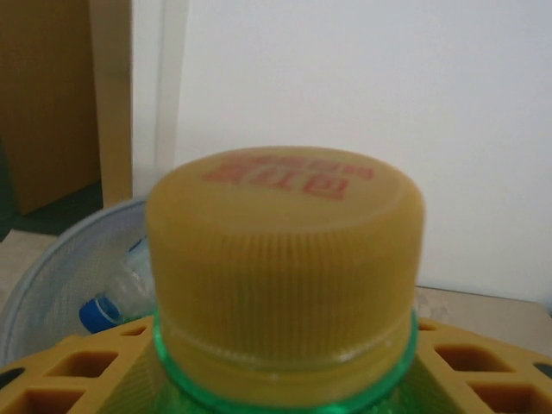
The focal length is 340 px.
Estimate the camera's range to the surface at (409, 133). I need it in m. Return JSON.
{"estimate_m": 0.507}
Distance of the surface at (30, 25) from the lens? I need it in m. Return JSON.
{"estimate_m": 1.081}
I need the depth offset of the surface at (528, 210) relative to the surface at (369, 132), please. I need it in m. Return JSON.
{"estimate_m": 0.097}
Going by depth from the camera, is the surface at (84, 103) the nearer one relative to the surface at (534, 53)? Return JSON.
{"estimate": false}
Is the surface at (255, 53) less than 0.6 m away from where the picture was taken? Return JSON.
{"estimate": true}
Estimate the real-world distance between the surface at (528, 210) and the surface at (409, 133). I need it in m. Return JSON.
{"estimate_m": 0.298}
